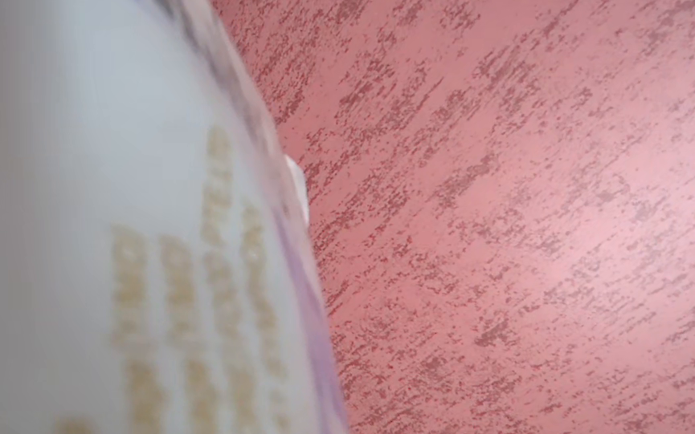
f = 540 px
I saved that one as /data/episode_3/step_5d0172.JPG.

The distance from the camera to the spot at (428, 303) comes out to 66 centimetres.
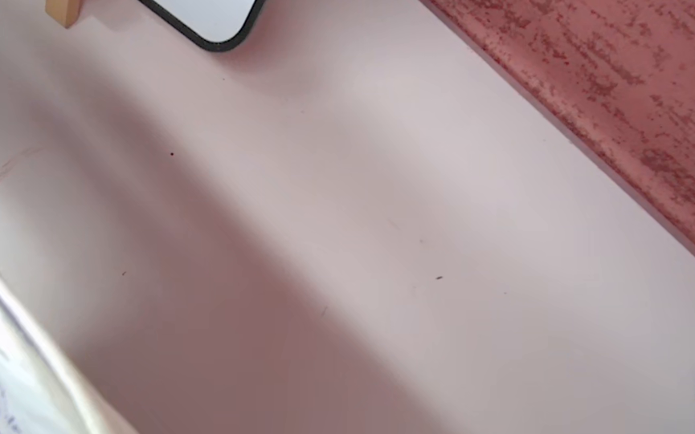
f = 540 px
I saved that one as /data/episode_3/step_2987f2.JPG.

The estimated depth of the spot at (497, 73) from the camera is 51 centimetres.
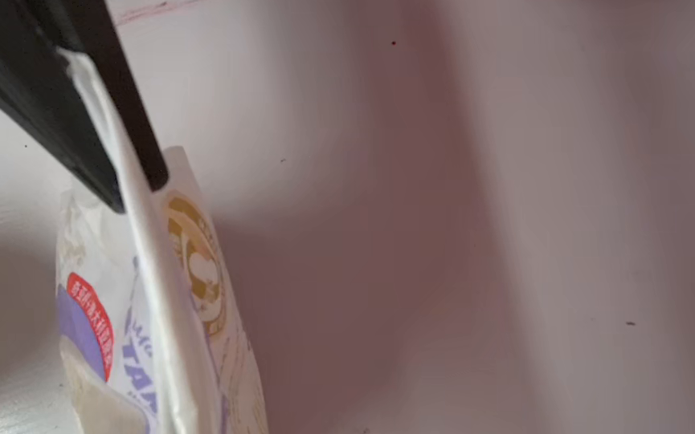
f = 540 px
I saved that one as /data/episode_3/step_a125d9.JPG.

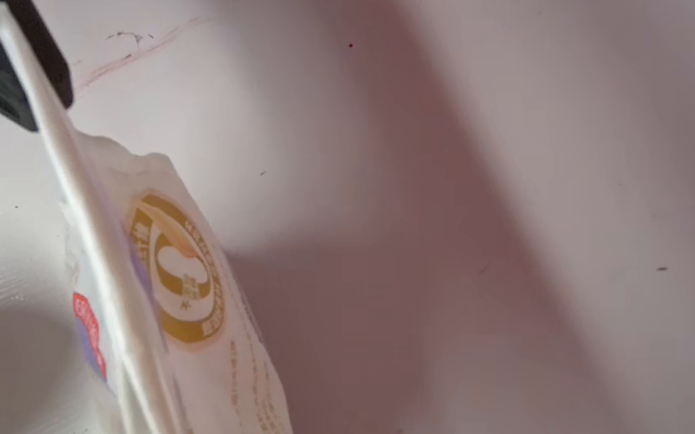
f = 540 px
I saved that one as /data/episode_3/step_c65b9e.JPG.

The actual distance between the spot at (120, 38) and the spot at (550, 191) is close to 25 centimetres.
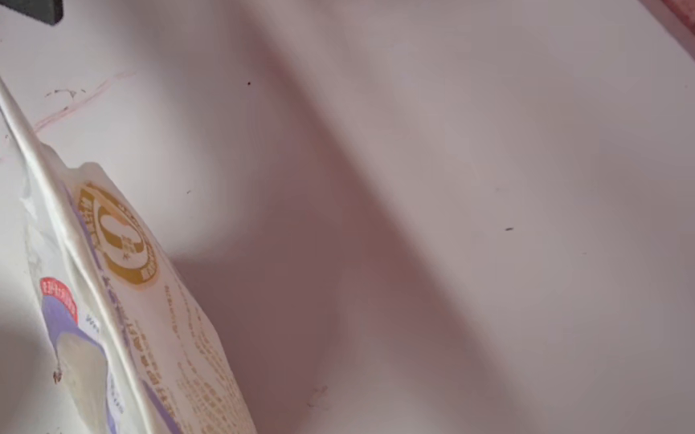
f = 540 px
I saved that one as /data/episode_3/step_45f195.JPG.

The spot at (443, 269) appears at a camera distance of 37 centimetres.
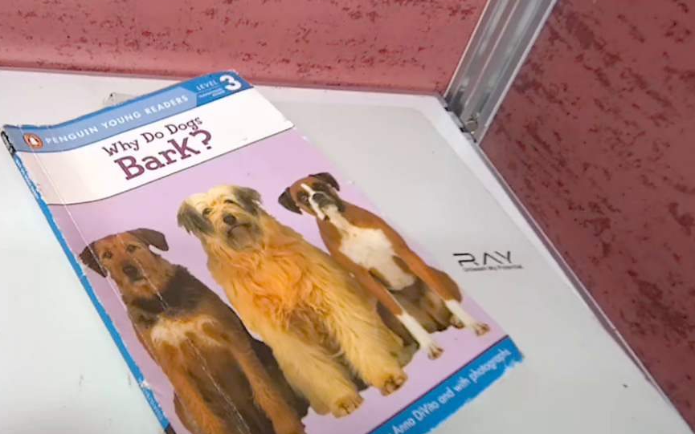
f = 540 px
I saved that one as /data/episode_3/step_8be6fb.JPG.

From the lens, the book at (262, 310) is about 23 centimetres away.
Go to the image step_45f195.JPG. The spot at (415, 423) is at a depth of 33 centimetres.
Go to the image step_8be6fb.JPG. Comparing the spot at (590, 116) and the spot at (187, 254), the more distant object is the spot at (590, 116).
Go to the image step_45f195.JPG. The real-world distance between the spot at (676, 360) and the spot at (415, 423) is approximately 16 centimetres.
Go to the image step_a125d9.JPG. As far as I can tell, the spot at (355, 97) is 31 centimetres from the camera.
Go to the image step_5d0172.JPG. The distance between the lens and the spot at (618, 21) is 54 centimetres.
